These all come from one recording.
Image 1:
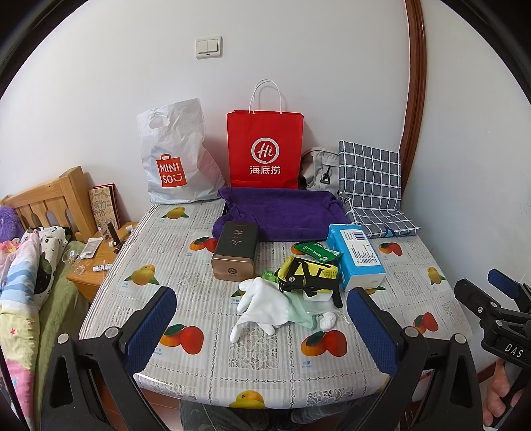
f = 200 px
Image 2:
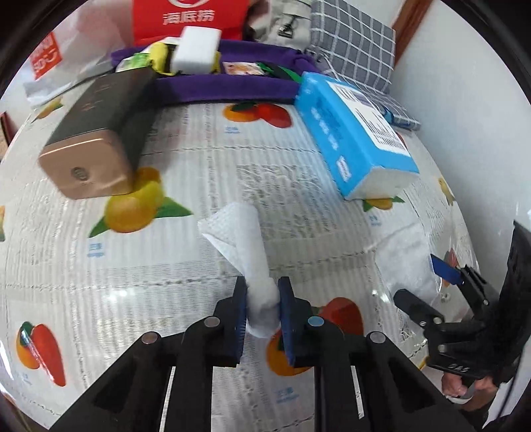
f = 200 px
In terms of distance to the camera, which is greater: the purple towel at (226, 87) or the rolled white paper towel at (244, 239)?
the purple towel
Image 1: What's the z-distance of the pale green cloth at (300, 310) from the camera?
33.2 centimeters
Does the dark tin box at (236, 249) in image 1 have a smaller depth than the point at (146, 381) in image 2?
no
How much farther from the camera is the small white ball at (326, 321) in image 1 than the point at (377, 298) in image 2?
16.1 centimeters
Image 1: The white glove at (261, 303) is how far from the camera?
32.2 centimeters
